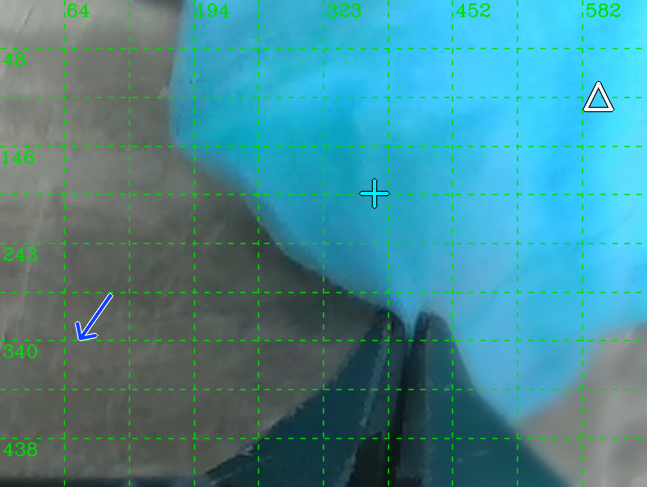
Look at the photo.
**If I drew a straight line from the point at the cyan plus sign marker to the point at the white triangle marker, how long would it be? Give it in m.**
Best guess: 0.055 m.

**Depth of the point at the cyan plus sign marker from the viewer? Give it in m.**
0.178 m from the camera.

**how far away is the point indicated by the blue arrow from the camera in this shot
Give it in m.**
It's 0.177 m away.

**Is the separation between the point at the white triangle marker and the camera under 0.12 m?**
No.

